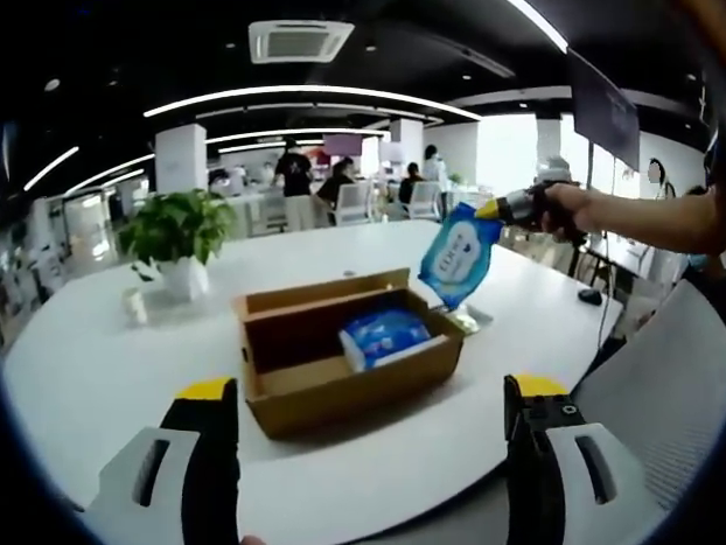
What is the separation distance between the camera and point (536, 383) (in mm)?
84

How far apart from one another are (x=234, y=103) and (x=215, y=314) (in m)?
5.469

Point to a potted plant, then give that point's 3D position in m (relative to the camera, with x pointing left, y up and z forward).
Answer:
(176, 237), at (0.445, 0.081, 0.463)

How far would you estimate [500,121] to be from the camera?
4.244m

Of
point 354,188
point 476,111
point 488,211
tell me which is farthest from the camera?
point 476,111

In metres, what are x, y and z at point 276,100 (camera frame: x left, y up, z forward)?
(1.937, 3.710, 4.196)

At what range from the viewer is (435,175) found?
3643 mm

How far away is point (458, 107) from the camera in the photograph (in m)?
4.829

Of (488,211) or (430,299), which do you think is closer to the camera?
(488,211)

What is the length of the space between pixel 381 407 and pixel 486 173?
602.7 cm

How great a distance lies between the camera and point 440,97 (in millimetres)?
4573

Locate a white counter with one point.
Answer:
(107, 354)

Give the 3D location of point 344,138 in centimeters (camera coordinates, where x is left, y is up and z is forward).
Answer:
(28.2, 197.2, 326.6)

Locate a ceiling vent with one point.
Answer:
(300,40)

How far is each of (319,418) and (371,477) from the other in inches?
3.85

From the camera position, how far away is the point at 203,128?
4.423 m

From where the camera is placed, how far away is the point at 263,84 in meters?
3.149

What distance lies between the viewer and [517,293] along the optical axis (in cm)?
57.5

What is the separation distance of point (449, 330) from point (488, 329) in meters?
0.171

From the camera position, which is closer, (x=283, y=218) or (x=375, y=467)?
(x=375, y=467)
